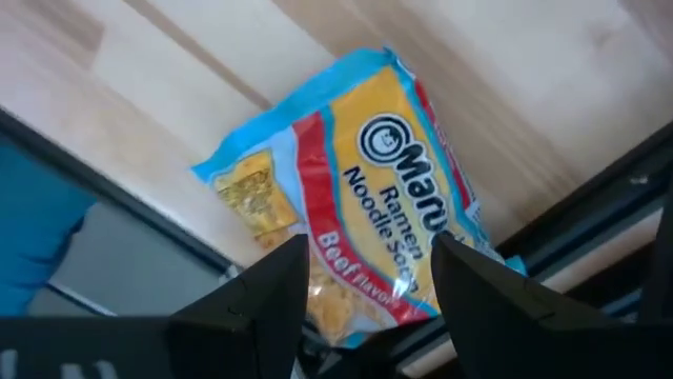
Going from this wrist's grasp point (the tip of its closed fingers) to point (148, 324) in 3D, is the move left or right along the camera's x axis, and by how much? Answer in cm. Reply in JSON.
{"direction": "left", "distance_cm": 3.0}

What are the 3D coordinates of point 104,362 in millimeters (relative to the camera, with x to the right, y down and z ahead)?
(-25, 18, 36)

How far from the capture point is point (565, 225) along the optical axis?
0.171 meters

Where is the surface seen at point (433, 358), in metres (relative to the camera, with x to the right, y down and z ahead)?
(0.062, 0.110, 0.222)

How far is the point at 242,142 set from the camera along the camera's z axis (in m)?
0.158

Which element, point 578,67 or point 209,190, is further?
point 209,190

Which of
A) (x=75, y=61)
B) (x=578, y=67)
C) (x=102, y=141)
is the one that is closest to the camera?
(x=578, y=67)

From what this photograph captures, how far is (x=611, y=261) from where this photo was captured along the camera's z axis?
0.177 m

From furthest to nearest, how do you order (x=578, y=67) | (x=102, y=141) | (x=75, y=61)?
(x=102, y=141) > (x=75, y=61) > (x=578, y=67)

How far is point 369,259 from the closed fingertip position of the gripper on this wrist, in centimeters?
5.3

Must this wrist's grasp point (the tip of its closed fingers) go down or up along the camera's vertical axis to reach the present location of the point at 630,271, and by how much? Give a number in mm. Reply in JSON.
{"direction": "down", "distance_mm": 22}

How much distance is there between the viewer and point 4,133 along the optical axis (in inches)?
7.80

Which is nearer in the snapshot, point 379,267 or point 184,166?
point 379,267

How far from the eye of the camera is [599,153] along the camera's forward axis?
16.4 centimetres

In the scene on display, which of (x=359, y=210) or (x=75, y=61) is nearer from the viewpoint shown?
(x=359, y=210)

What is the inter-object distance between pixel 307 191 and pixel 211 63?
0.080 meters

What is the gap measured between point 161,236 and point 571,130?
241 millimetres

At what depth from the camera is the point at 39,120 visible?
19.3 centimetres

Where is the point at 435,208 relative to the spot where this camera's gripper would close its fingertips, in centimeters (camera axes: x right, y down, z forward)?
(3.1, -1.1, 3.8)

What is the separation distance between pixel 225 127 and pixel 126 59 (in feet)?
0.190

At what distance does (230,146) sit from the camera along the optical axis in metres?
0.161

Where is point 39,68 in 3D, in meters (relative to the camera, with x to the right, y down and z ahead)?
(-0.159, -0.064, 0.178)

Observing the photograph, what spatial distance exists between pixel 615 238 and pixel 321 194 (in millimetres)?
150

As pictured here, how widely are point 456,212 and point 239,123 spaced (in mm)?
118

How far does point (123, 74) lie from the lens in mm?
173

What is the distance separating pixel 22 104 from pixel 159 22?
0.103 m

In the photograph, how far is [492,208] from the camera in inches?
7.36
